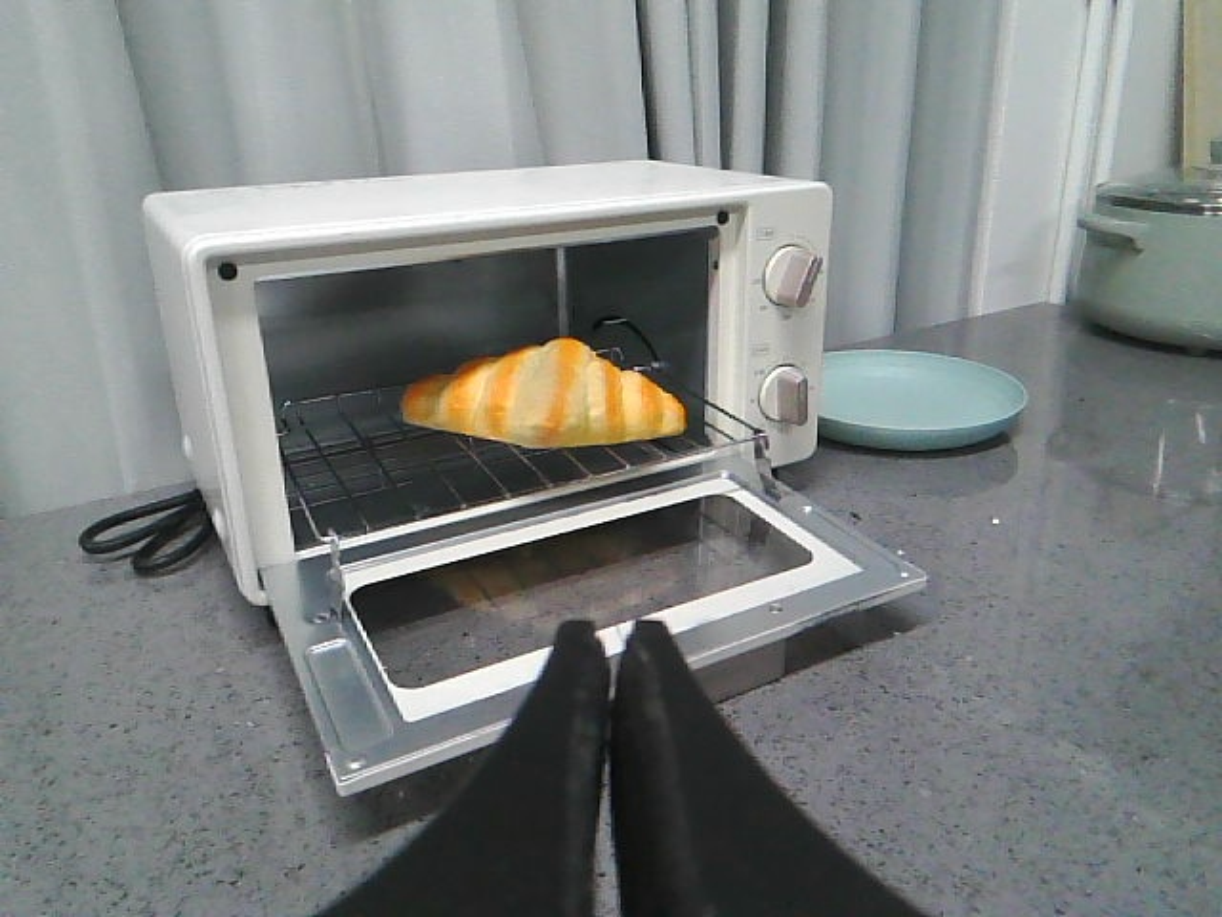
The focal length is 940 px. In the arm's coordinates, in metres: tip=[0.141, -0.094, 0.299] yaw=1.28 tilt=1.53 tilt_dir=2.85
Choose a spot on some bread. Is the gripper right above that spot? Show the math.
Bread: pixel (545, 396)
Spot straight below the gripper: below the image
Gap right in the image ≈ -0.030 m
Gap up in the image ≈ 0.355 m
Image right, in the arm's axes = (cos(yaw), sin(yaw)) = (cos(1.28), sin(1.28)) = (0.287, 0.958)
Image up, in the arm's axes = (-sin(yaw), cos(yaw)) = (-0.958, 0.287)
Move = gap right · image right + gap up · image up = -0.030 · (0.287, 0.958) + 0.355 · (-0.958, 0.287) = (-0.349, 0.073) m
Target = tip + move = (0.141, -0.094) + (-0.349, 0.073) = (-0.208, -0.021) m
Length of the move = √((-0.349)² + 0.073²) = 0.357 m
Lined up (within 0.02 m)? 0.357 ≥ 0.02, so no
